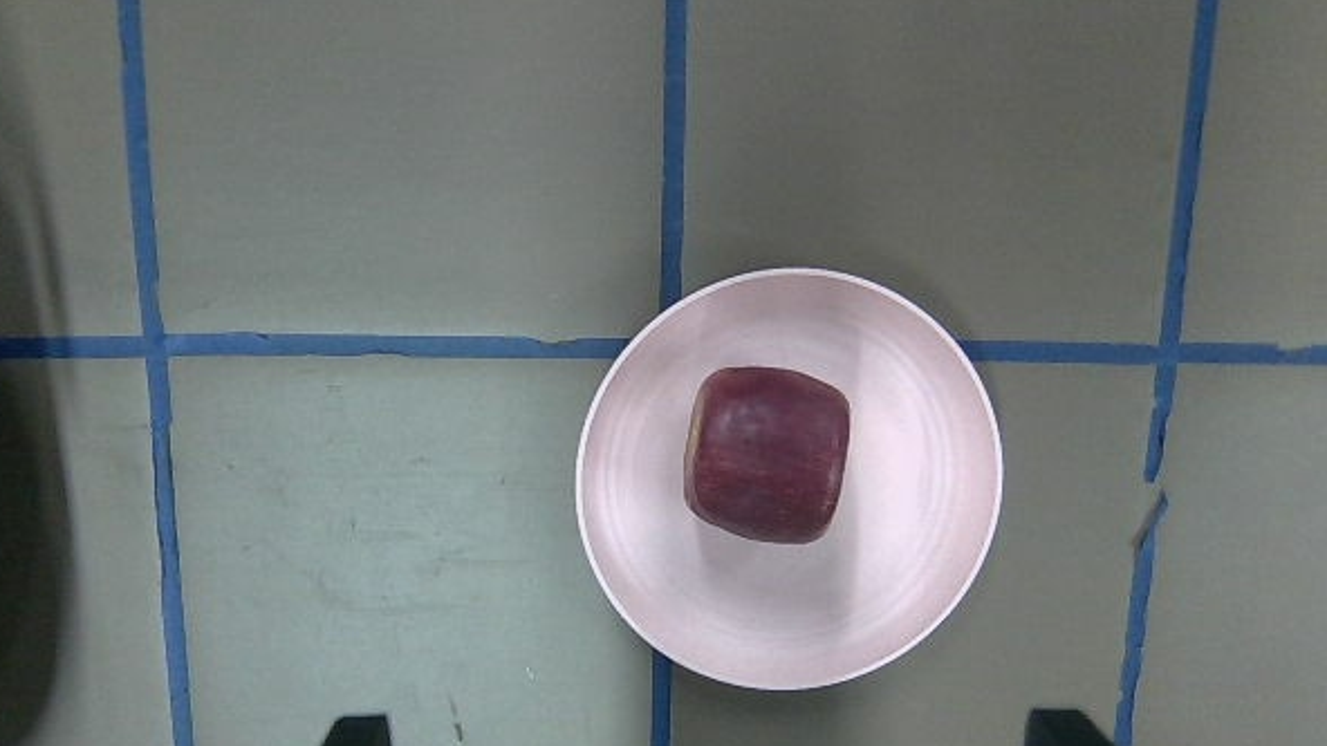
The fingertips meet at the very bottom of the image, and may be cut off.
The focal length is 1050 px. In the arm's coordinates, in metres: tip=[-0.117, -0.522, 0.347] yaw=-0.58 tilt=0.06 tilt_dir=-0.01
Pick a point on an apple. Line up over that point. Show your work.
Apple: at (769, 437)
Where the gripper would land: (633, 445)
Error right in the picture ≈ 0.053 m
Error up in the picture ≈ 0.011 m
Picture right, in the arm's axes = (cos(yaw), sin(yaw)) = (cos(-0.58), sin(-0.58)) = (0.836, -0.548)
Picture up, in the arm's axes = (-sin(yaw), cos(yaw)) = (0.548, 0.836)
Move = error right × picture right + error up × picture up = 0.053 × (0.836, -0.548) + 0.011 × (0.548, 0.836) = (0.050, -0.020) m
Target = tip + move = (-0.117, -0.522) + (0.050, -0.020) = (-0.067, -0.542) m
Length of the move = √(0.050² + (-0.020)²) = 0.054 m
Lined up already (within 0.02 m)? 0.054 ≥ 0.02, so no
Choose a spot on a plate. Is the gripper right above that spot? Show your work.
Plate: at (749, 612)
Where the gripper would land: (633, 445)
Error right in the picture ≈ 0.054 m
Error up in the picture ≈ -0.083 m
Picture right, in the arm's axes = (cos(yaw), sin(yaw)) = (cos(-0.58), sin(-0.58)) = (0.836, -0.548)
Picture up, in the arm's axes = (-sin(yaw), cos(yaw)) = (0.548, 0.836)
Move = error right × picture right + error up × picture up = 0.054 × (0.836, -0.548) + (-0.083) × (0.548, 0.836) = (0.000, -0.099) m
Target = tip + move = (-0.117, -0.522) + (0.000, -0.099) = (-0.117, -0.621) m
Length of the move = √(0.000² + (-0.099)²) = 0.099 m
Lined up (within 0.02 m)? 0.099 ≥ 0.02, so no
